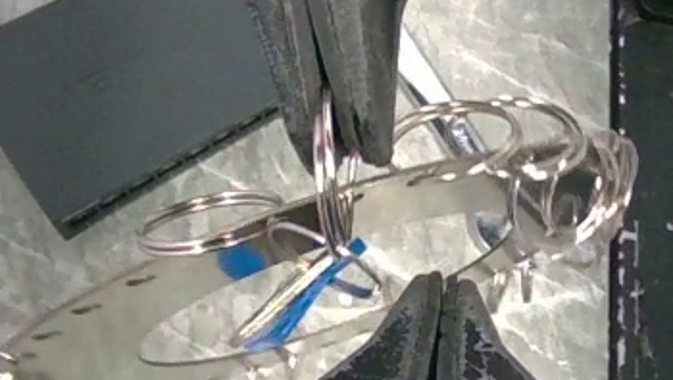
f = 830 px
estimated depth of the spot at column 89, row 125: 40.7cm
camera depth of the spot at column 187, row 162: 42.3cm
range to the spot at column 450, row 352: 10.4cm
